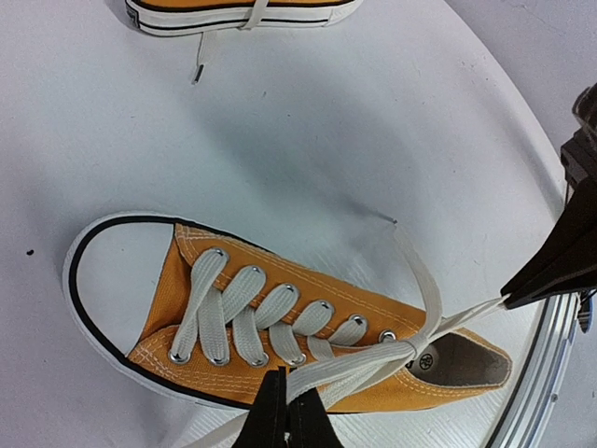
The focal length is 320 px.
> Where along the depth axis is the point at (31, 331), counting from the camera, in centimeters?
12.4 cm
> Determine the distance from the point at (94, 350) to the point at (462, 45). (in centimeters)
56.9 cm
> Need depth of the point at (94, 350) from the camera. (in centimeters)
13.7 cm
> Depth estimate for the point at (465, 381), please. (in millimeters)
148 mm
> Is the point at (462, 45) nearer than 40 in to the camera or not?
yes
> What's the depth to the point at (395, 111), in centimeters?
27.4 cm
